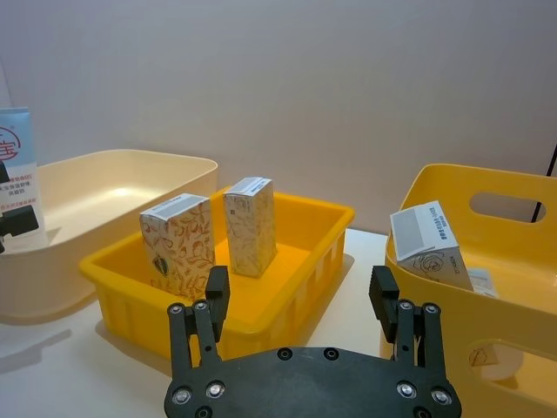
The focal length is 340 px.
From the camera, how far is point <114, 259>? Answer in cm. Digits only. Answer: 31.1
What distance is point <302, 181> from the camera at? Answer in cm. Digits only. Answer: 53.4
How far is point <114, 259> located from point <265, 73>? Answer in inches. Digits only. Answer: 13.0
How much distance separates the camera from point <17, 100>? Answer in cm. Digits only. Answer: 72.7
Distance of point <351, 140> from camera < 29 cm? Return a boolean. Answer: false
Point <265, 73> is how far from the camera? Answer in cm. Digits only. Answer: 49.4
